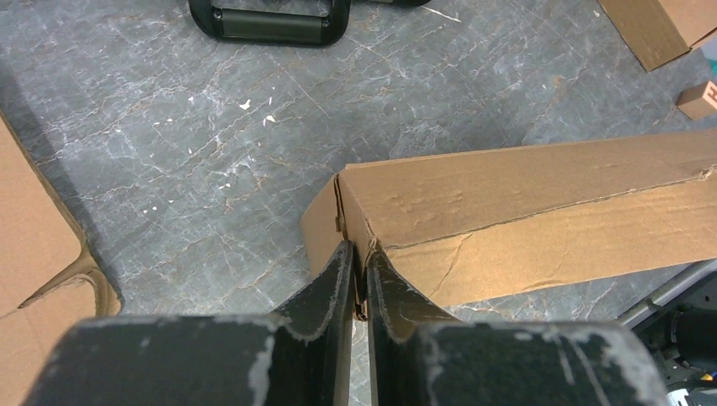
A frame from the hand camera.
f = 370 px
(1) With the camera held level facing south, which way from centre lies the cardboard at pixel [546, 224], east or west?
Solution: west
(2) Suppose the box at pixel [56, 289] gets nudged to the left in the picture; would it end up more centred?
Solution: no
